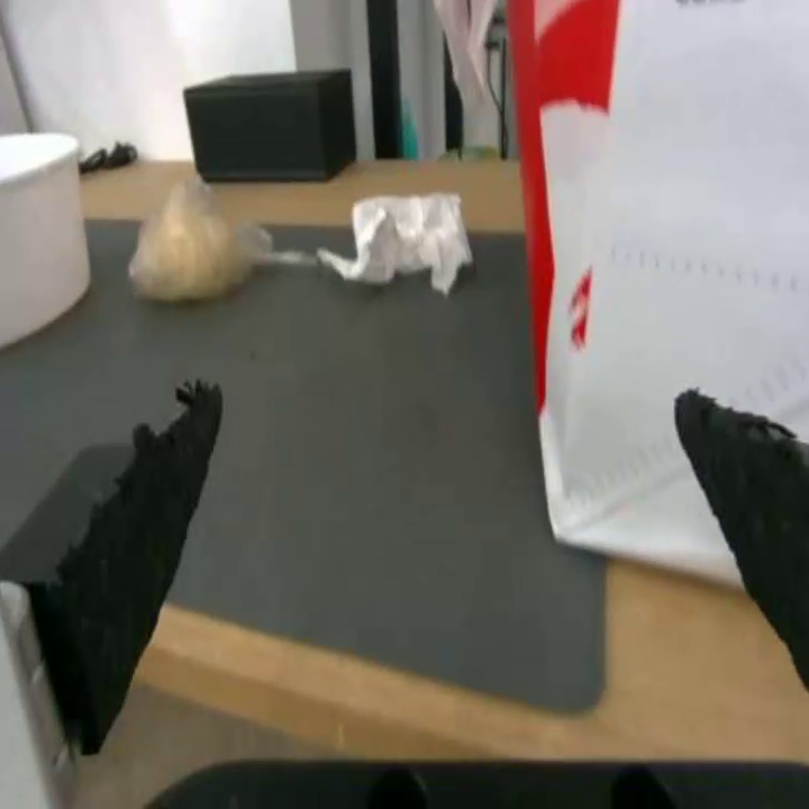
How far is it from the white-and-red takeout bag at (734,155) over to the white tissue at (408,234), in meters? 0.301 meters or so.
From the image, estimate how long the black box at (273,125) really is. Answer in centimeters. About 22.3 centimeters.
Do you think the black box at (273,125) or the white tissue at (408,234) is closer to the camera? The white tissue is closest.
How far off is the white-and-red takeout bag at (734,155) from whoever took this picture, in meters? 0.167 meters, roughly.
